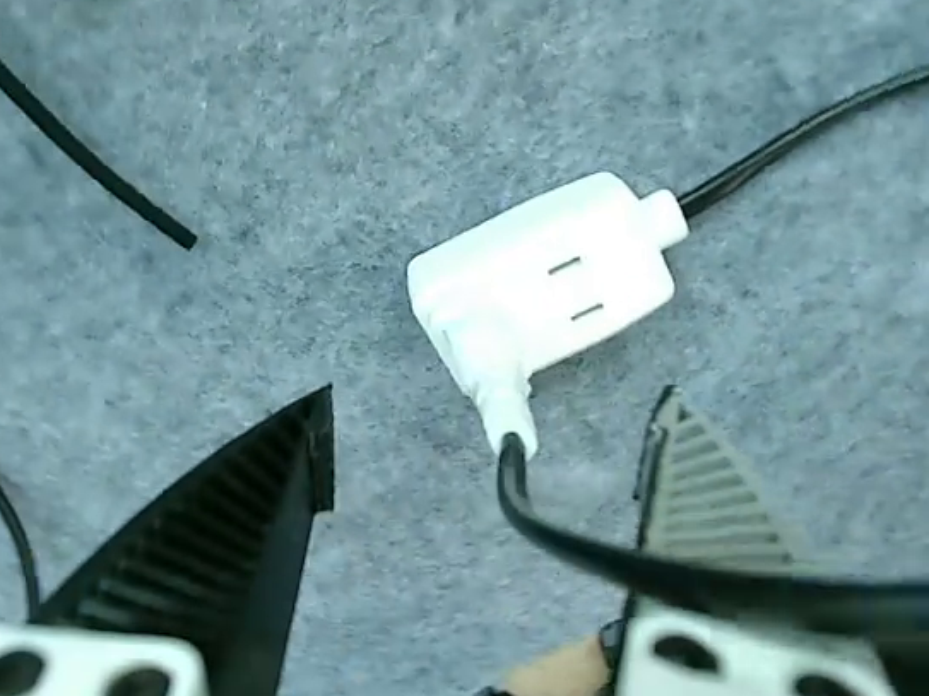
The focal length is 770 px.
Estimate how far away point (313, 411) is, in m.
0.119
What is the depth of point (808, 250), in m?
0.170
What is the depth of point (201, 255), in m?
0.169
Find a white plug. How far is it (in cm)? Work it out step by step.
Position in the image: (565, 269)
Edges: (450, 369), (687, 232)
Size in pixels = sqrt((687 - 450)^2 + (369 - 232)^2) = 274 px
Real size: about 5.3 cm
Depth = focal length * real size / size in pixels = 770 * 5.3 / 274 = 14.9 cm
